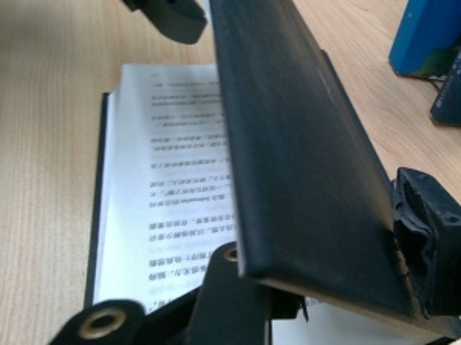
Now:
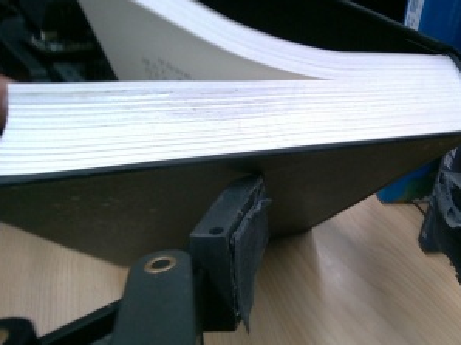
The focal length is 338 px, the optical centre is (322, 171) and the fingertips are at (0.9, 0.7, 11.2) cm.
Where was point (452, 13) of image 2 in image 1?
out of view
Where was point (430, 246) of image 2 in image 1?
[442, 118]
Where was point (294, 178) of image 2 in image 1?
out of view
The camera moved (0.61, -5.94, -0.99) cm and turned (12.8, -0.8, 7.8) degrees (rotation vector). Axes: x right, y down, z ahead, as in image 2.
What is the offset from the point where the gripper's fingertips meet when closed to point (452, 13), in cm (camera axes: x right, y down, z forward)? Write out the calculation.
Match in image 1: out of view, so can't triangulate
Depth by eye ≈ 23.5 cm
Right of the camera = (x − centre x) × depth ÷ focal length = (452 − 322) × 23.5 ÷ 338 = 9.0 cm
Down from the camera = (y − centre y) × depth ÷ focal length = (13 − 171) × 23.5 ÷ 338 = -11.0 cm
From the fingertips = (right, down, depth) − fingertips = (9.0, -11.0, 23.5) − (0.9, 0.7, 11.2) = (8.1, -11.7, 12.3) cm
Between the fingers? no
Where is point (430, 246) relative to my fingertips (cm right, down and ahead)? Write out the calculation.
Match in image 1: (442, 118)
Lens distortion: small
With the camera's turn undone = (442, 118) rotated by (-12.8, 0.8, -7.8) degrees = (442, 178)
Parallax in y = 178 − 246 = -68 px
Pixels from centre = 178 − 171 = 7 px
Depth = (focal length × move down − pixels from centre × move ahead) ÷ parallax = (338 × (-5.94) − 7 × (-0.99)) ÷ (-68) = (-2007.72 − (-6.93)) ÷ (-68) = -2000.79 ÷ (-68) = 29.4 cm
Right of the camera = (x − centre x) × depth ÷ focal length = (430 − 322) × 29.4 ÷ 338 = 9.4 cm
Down from the camera = (y − centre y) × depth ÷ focal length = (246 − 171) × 29.4 ÷ 338 = 6.5 cm
From the fingertips = (right, down, depth) − fingertips = (9.4, 6.5, 29.4) − (0.9, 0.7, 11.2) = (8.5, 5.8, 18.2) cm
Between the fingers? no
